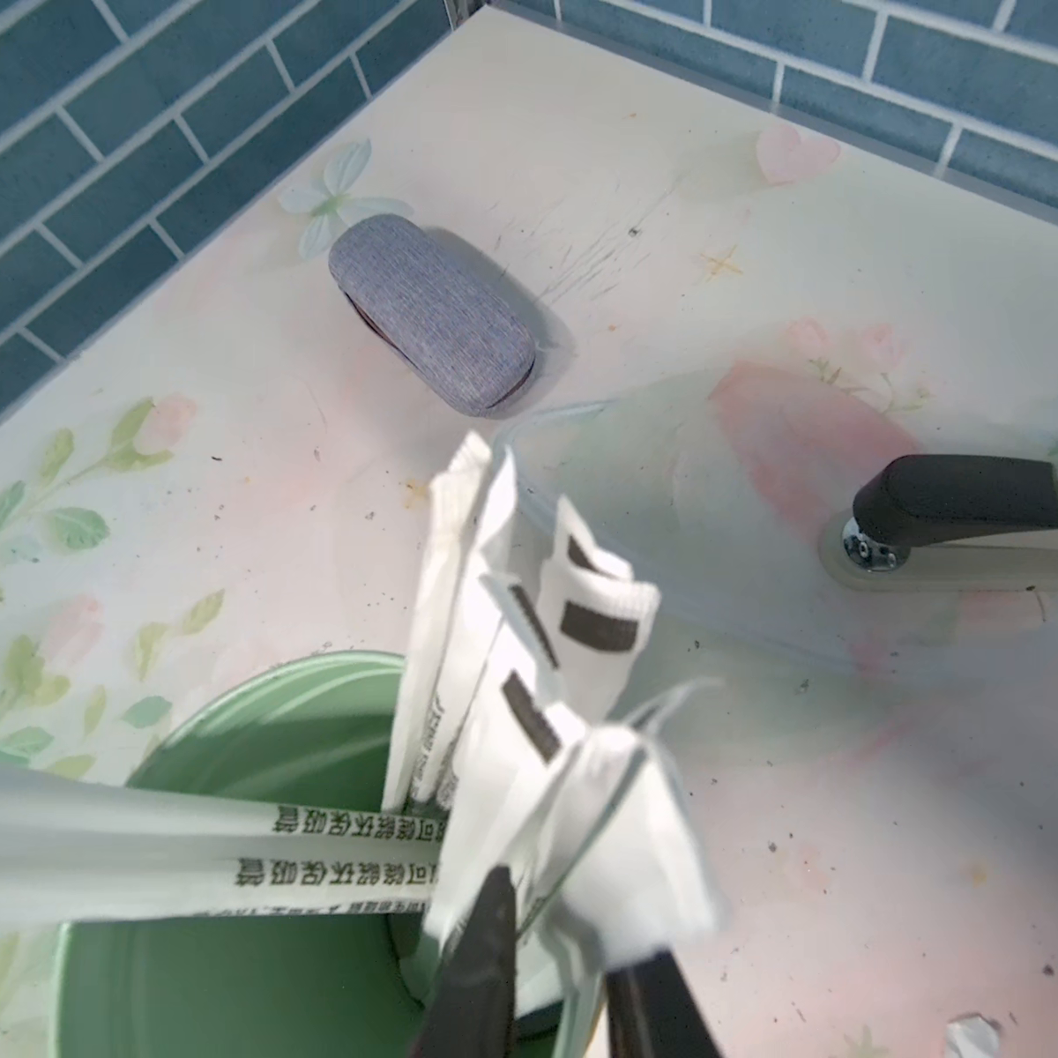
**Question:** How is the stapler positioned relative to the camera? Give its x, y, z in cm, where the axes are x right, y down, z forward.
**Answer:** [15.2, -0.9, 21.9]

